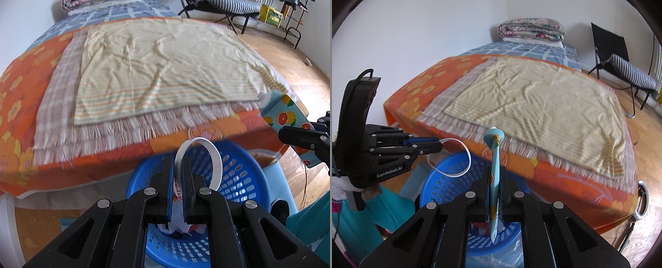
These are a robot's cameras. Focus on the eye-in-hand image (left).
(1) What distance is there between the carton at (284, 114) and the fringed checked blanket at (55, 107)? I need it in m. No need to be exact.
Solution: 0.34 m
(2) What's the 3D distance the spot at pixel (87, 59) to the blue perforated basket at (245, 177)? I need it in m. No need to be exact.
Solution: 0.45 m
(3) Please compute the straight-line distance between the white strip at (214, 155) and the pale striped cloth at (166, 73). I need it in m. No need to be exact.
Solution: 0.19 m
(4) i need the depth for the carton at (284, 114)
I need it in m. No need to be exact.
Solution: 0.11 m
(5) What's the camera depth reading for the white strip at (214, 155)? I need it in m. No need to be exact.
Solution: 0.15 m
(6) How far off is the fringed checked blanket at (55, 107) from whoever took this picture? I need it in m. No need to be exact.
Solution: 0.22 m
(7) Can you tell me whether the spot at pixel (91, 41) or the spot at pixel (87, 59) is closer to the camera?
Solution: the spot at pixel (87, 59)
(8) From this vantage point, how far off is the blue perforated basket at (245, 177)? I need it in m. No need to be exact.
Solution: 0.27 m
